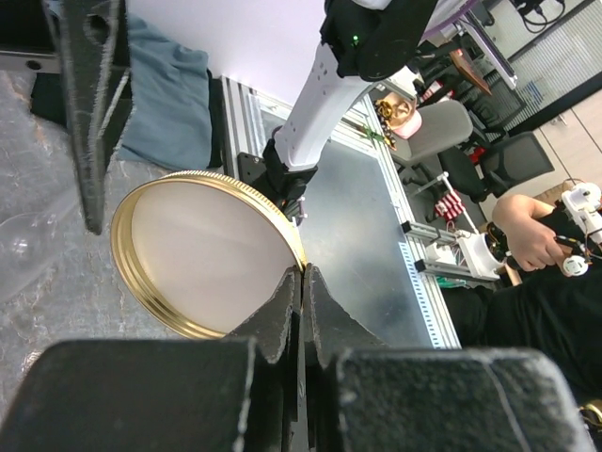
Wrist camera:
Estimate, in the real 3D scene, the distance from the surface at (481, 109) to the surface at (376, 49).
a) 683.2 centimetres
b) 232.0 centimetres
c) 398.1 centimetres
c
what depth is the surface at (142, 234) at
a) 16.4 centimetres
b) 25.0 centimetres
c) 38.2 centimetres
a
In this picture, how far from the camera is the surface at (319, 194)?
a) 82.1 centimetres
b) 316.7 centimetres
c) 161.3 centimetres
a
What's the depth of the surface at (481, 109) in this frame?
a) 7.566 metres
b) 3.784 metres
b
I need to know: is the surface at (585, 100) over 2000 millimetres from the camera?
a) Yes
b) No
a
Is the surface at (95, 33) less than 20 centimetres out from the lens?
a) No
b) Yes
b
